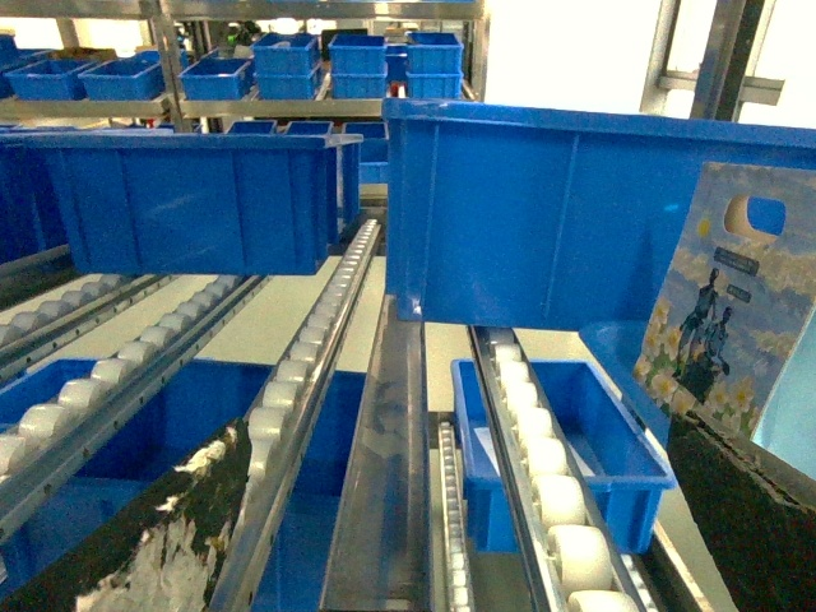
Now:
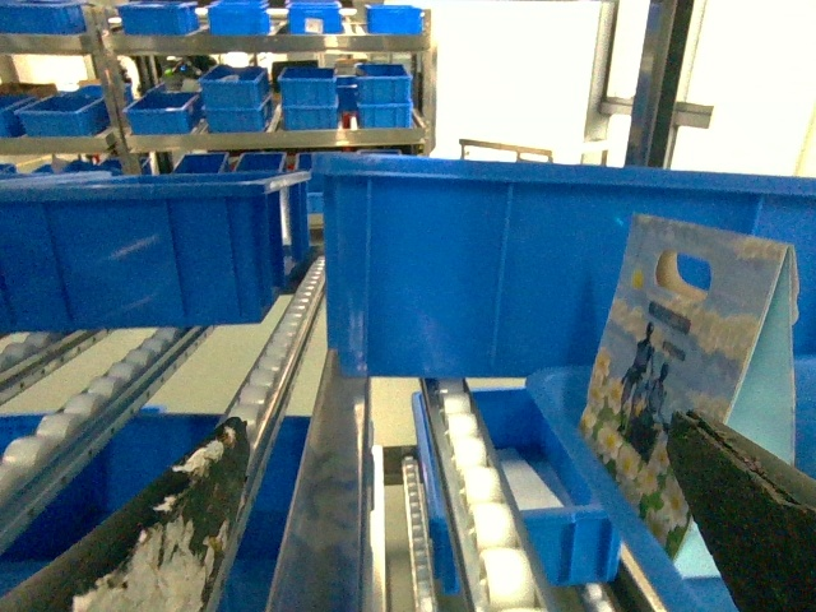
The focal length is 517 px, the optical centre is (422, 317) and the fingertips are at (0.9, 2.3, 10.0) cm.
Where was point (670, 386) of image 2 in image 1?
[732, 328]
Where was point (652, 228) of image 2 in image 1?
[723, 175]
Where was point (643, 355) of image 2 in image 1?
[705, 300]
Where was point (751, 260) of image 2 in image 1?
out of view
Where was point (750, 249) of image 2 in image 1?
out of view
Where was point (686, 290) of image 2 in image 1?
[756, 234]
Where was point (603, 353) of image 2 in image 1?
[663, 302]
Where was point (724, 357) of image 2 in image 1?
[794, 294]
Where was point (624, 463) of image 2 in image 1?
[678, 406]
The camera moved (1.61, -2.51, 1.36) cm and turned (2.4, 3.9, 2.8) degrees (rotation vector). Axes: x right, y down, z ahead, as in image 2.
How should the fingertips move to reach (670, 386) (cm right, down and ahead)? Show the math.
Match in image 1: (732, 328)
Lens distortion: small
Without the rotation = (732, 328) rotated by (-2.4, -3.9, -2.8) degrees = (687, 335)
Shift in y = 335 - 386 = -51 px
Pixels from centre = 335 - 317 = 18 px
Depth = (focal length * move down - pixels from centre * move ahead) / shift = (517 * (-2.51) - 18 * 1.36) / (-51) = (-1297.67 - 24.48) / (-51) = -1322.15 / (-51) = 25.9 cm
Right of the camera = (x - centre x) * depth / focal length = (670 - 422) * 25.9 / 517 = 12.4 cm
Down from the camera = (y - centre y) * depth / focal length = (386 - 317) * 25.9 / 517 = 3.5 cm
From the fingertips = (right, down, depth) - fingertips = (12.4, 3.5, 25.9) - (0.9, 2.3, 10.0) = (11.5, 1.2, 15.9) cm
Between the fingers? no
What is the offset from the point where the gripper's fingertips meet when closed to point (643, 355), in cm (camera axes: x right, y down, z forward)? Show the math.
Match in image 1: (705, 300)
Lens distortion: small
Without the rotation = (705, 300) rotated by (-2.4, -3.9, -2.8) degrees = (660, 309)
Shift in y = 309 - 355 = -46 px
Pixels from centre = 309 - 317 = -8 px
Depth = (focal length * move down - pixels from centre * move ahead) / shift = (517 * (-2.51) - (-8) * 1.36) / (-46) = (-1297.67 - (-10.88)) / (-46) = -1286.79 / (-46) = 28.0 cm
Right of the camera = (x - centre x) * depth / focal length = (643 - 422) * 28.0 / 517 = 12.0 cm
Down from the camera = (y - centre y) * depth / focal length = (355 - 317) * 28.0 / 517 = 2.1 cm
From the fingertips = (right, down, depth) - fingertips = (12.0, 2.1, 28.0) - (0.9, 2.3, 10.0) = (11.1, -0.2, 18.0) cm
Between the fingers? no
